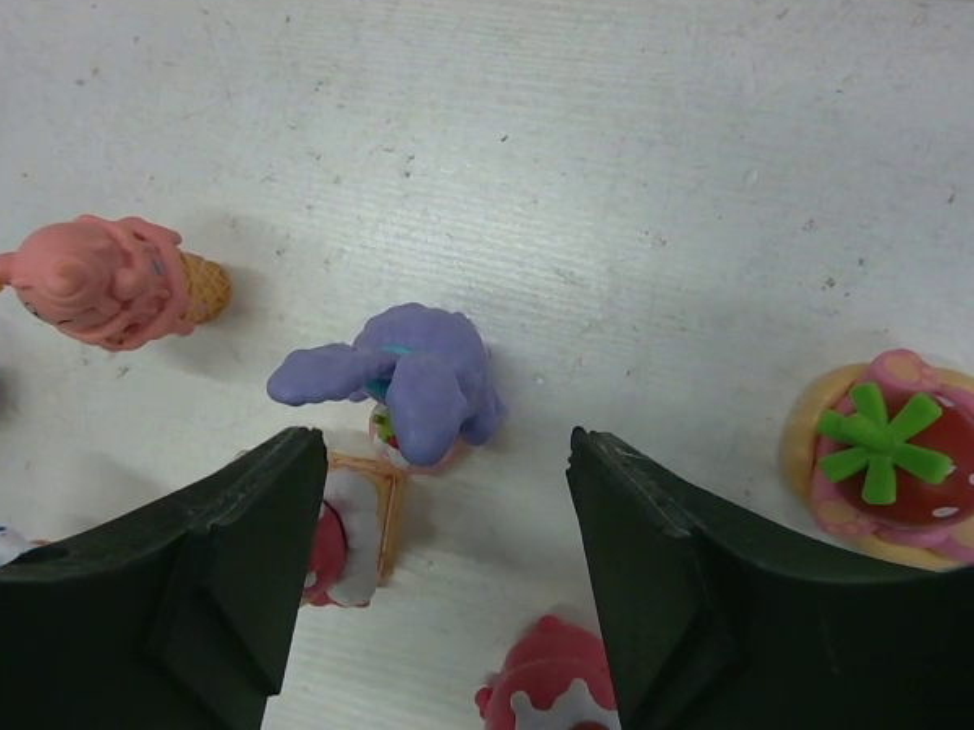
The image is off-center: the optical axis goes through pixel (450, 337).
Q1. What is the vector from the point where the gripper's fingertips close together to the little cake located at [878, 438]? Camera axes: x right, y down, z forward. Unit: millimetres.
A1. (93, 2, -16)

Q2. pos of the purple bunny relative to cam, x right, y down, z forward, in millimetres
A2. (-7, 4, 134)

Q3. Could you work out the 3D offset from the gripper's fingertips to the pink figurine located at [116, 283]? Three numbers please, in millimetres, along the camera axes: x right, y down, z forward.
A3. (-81, -32, 10)

